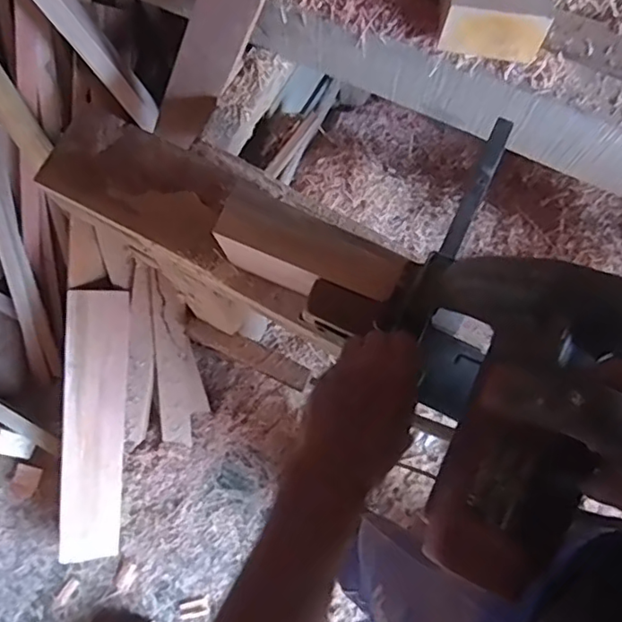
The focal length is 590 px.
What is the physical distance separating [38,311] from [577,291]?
3.526 ft

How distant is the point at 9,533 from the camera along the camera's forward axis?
1.214 m

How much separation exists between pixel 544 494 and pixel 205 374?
3.217 ft

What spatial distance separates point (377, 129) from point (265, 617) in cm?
124.1

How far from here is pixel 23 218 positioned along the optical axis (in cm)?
109.2

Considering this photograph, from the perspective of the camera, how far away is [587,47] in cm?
71.4

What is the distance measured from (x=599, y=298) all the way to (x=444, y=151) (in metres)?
1.100

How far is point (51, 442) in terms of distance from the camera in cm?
118.5

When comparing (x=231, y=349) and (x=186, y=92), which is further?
(x=231, y=349)

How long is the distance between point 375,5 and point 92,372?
0.789 m

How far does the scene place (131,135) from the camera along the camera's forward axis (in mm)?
675

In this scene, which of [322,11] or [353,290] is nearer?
[353,290]

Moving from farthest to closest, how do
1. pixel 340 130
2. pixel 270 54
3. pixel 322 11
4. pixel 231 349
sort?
pixel 340 130 > pixel 231 349 > pixel 270 54 > pixel 322 11

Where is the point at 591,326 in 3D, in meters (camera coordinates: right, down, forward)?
(0.187, 0.010, 0.393)

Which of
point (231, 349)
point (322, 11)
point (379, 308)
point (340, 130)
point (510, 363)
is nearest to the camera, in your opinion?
point (510, 363)

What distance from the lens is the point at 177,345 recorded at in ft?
3.664

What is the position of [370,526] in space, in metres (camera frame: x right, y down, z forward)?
(0.077, 0.278, 0.764)

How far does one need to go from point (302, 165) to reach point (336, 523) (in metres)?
1.009

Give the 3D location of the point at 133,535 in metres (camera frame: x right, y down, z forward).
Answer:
(-0.363, 0.460, 1.212)

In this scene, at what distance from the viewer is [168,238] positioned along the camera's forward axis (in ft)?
2.122

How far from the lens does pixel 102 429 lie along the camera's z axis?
1.135 m

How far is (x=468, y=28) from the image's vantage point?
2.107 feet

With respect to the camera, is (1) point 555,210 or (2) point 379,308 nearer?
(2) point 379,308
